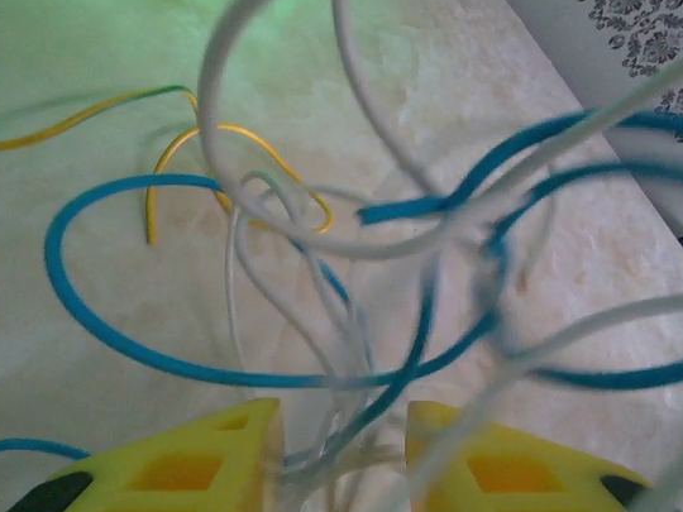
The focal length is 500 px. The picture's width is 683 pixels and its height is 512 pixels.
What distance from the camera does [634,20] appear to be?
480 mm

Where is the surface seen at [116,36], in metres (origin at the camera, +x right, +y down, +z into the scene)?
(-0.069, -0.068, 0.151)

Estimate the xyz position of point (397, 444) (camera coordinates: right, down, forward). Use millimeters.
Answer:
(17, 56, 149)

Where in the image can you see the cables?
[406, 206]

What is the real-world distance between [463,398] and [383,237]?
0.07 meters

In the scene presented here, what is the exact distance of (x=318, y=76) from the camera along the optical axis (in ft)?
0.69

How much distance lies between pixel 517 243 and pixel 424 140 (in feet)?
0.25

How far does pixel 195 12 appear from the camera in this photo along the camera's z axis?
17.8 cm

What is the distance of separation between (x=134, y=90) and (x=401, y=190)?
11.3cm

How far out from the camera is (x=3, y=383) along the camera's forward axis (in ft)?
0.32

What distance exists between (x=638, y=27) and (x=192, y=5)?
48.1 cm

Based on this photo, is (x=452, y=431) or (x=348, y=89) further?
(x=348, y=89)

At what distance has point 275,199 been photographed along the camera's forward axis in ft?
0.54

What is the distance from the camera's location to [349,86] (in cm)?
21.6

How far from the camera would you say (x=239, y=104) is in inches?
6.82

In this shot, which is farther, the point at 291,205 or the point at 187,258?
the point at 291,205

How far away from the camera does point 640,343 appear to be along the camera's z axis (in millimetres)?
300

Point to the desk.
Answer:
(58, 379)
